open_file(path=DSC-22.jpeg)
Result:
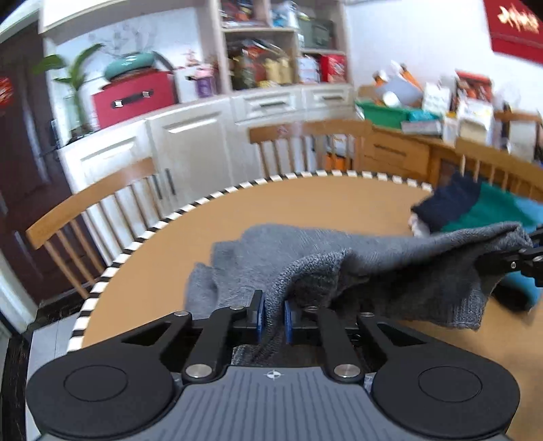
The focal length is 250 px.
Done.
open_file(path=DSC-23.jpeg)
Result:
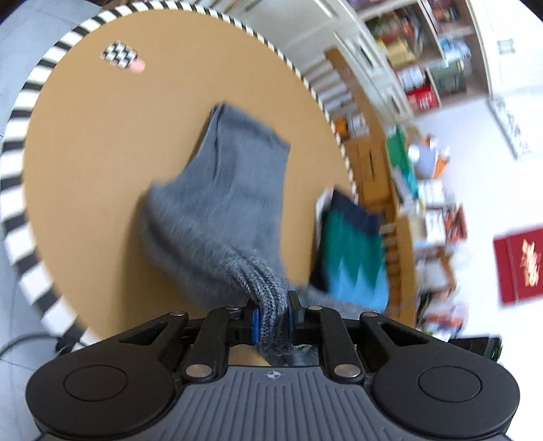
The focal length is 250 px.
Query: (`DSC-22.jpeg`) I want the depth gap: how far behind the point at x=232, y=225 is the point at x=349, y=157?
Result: The range offset of the point at x=349, y=157 beyond the point at x=232, y=225 is 28.5 inches.
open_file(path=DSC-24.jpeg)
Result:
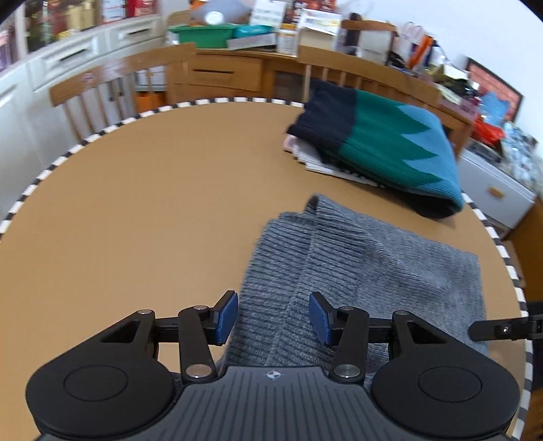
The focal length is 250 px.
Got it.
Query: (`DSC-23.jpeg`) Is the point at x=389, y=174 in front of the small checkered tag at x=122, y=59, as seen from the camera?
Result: No
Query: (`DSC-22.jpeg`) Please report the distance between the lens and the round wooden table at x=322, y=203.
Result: The z-distance from the camera to the round wooden table at x=322, y=203 is 22.9 inches.
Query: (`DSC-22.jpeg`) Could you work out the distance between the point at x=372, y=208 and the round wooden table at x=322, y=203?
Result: The distance of the point at x=372, y=208 from the round wooden table at x=322, y=203 is about 4.6 inches.
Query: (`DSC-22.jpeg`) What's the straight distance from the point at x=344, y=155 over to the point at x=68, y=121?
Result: A string stretched from the point at x=344, y=155 to the point at x=68, y=121 would measure 57.9 inches.
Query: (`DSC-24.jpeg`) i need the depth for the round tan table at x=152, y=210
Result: The round tan table at x=152, y=210 lies at roughly 11.5 inches from the camera.
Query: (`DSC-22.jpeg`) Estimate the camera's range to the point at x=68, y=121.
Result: The distance between the lens and the point at x=68, y=121 is 34.1 inches.
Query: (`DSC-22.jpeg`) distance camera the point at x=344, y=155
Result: The z-distance from the camera to the point at x=344, y=155 is 50.8 inches.
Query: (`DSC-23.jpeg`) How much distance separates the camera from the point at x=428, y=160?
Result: The point at x=428, y=160 lies at roughly 39.6 inches from the camera.
